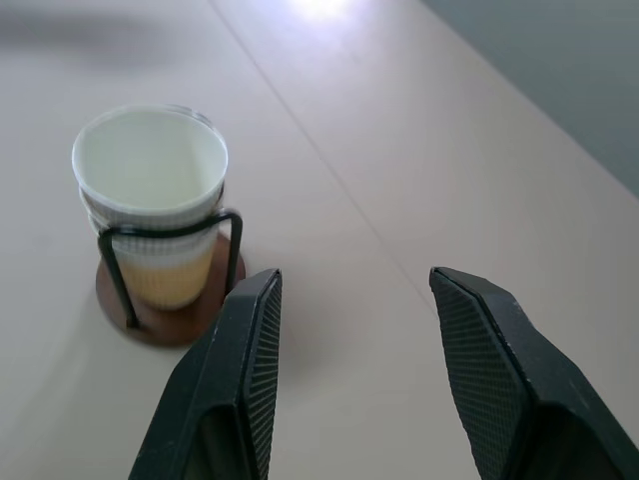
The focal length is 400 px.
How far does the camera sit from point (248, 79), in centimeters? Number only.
44.9
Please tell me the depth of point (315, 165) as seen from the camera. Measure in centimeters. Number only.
39.8
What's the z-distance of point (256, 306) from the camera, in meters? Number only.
0.076
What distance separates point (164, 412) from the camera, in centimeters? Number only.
6.1
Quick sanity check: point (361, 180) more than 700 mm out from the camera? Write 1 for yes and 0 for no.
0
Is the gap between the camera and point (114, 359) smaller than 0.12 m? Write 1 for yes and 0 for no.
0
